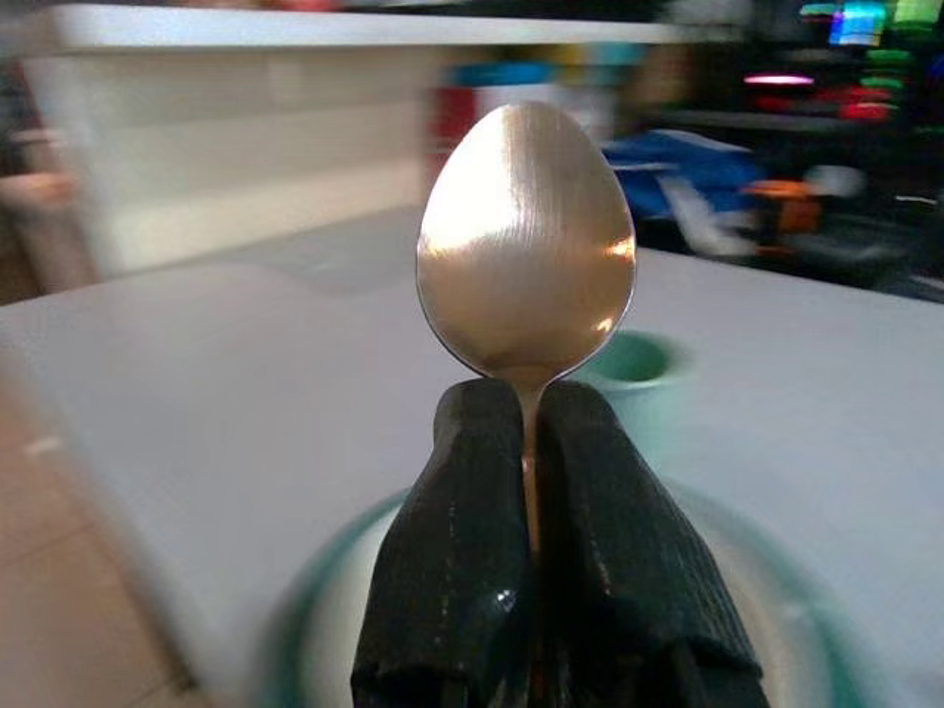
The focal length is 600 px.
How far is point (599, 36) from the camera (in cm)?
101.1
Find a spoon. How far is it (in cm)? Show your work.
Location: (528, 242)
Opposite edges: (416, 280), (598, 349)
Apparent span = √((598 − 416)² + (349 − 280)²) = 195 px
Real span ≈ 3.9 cm
Distance from the camera = focal length × real span ÷ apparent span = 600 × 3.9 ÷ 195 = 12.0 cm
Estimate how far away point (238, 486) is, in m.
0.375
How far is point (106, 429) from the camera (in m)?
0.443
